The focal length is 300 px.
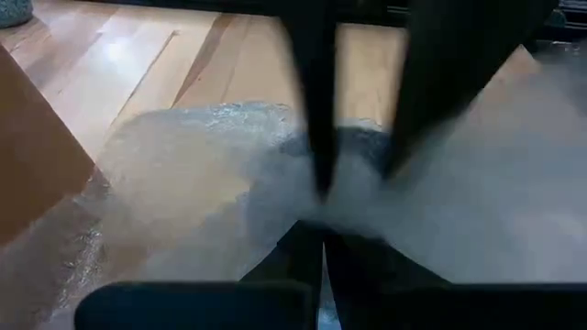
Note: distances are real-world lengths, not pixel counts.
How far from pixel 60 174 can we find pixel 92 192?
47mm

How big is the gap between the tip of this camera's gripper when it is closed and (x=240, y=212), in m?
0.133

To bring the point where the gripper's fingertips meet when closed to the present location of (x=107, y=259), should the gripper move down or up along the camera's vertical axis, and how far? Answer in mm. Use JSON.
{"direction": "down", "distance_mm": 45}

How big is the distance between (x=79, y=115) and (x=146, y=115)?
0.062 meters

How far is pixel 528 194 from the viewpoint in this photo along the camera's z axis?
0.816 ft

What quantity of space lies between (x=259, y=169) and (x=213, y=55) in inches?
7.01

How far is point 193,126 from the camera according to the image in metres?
0.290

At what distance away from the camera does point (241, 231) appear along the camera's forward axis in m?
0.219

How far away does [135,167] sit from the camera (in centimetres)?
25.3

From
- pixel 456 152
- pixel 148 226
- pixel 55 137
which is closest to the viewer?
pixel 55 137

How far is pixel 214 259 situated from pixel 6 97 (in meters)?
0.143

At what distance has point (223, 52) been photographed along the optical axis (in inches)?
14.20

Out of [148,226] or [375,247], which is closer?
[375,247]

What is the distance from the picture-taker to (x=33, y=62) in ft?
1.078

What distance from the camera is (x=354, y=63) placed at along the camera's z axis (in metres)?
0.362

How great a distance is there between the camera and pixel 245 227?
22.1 centimetres

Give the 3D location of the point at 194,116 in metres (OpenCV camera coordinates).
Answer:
(-0.102, -0.051, 0.298)

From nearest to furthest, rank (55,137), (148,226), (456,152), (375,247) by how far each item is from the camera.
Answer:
(375,247) → (55,137) → (148,226) → (456,152)

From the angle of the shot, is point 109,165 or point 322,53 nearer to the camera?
point 322,53

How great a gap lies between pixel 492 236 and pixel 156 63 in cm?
37.3

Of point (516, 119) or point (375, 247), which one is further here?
point (516, 119)

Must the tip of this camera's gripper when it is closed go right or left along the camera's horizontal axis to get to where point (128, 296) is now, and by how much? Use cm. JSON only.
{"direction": "left", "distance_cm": 3.0}

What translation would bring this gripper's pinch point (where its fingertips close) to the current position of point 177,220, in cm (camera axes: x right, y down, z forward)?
(-10.0, 2.1, 11.6)

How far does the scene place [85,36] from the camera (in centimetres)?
36.7

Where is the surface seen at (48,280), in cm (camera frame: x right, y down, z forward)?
(-15.6, 7.1, 18.5)

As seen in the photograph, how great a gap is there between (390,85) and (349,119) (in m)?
0.080

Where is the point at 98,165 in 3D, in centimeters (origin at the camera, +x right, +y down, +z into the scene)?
(-16.8, -0.2, 25.1)
